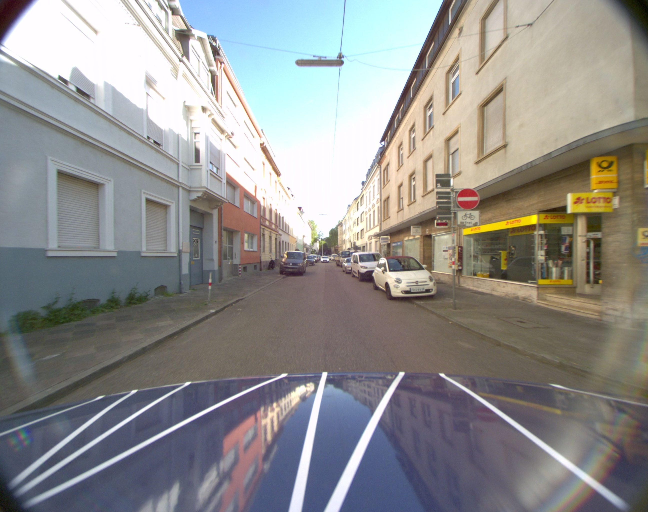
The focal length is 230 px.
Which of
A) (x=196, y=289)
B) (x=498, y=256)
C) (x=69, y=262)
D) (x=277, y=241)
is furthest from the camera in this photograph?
(x=277, y=241)

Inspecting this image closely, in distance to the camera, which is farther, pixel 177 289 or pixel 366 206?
pixel 366 206

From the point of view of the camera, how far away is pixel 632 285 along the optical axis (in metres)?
4.40

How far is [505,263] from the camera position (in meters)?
8.11

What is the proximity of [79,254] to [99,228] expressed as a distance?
788 mm

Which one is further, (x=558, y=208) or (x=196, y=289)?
(x=196, y=289)

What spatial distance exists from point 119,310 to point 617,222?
11879 mm

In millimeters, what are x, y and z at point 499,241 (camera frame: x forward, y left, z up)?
(9409, -7189, 693)

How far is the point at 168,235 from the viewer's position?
27.9 ft

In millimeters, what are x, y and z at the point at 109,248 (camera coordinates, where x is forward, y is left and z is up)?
(6120, 5809, 276)

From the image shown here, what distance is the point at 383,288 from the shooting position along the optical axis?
856 centimetres

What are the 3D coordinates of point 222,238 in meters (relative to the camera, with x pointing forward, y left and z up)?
(12.21, 5.52, 1.06)

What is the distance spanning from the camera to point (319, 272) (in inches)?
876

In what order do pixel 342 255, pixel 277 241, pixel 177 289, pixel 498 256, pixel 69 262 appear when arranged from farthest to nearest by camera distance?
pixel 342 255 > pixel 277 241 > pixel 498 256 > pixel 177 289 > pixel 69 262

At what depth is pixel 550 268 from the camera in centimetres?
648

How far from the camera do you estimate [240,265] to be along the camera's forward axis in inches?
603

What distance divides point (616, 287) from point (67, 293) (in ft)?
38.4

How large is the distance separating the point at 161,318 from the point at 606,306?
10270 millimetres

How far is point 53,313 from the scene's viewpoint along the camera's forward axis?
483 centimetres

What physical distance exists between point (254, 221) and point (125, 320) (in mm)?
13294

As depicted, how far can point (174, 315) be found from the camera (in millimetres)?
6155

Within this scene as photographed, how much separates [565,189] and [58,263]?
1182 centimetres

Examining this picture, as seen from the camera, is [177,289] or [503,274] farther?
[177,289]
